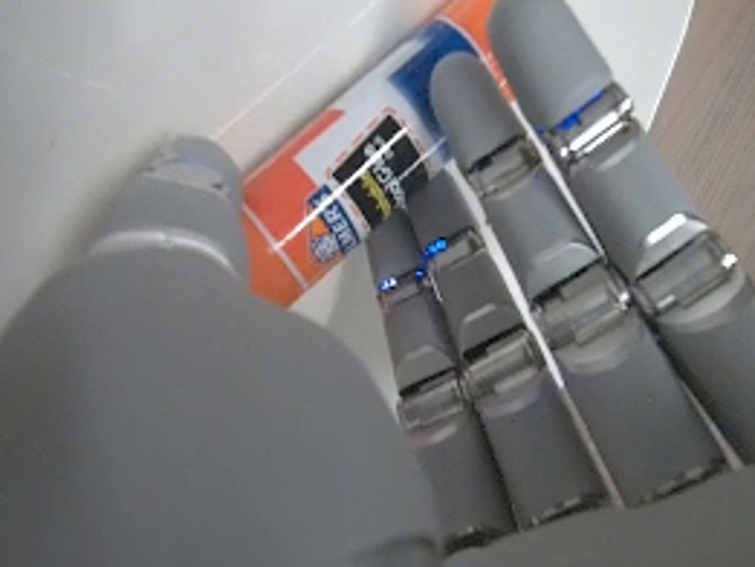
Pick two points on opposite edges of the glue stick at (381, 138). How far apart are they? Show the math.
Real span ≈ 2.6 cm
Edges: (342, 93), (419, 182)
Apparent span = √((419 - 342)² + (182 - 93)²) = 118 px
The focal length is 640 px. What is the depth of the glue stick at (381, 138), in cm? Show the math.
Distance = focal length · real span / apparent span = 640 · 2.6 / 118 = 14.1 cm
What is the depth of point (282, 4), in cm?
13.8
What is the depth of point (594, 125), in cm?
10.3
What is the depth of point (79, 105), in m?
0.13
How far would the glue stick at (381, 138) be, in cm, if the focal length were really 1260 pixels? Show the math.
Distance = focal length · real span / apparent span = 1260 · 2.6 / 118 = 27.8 cm
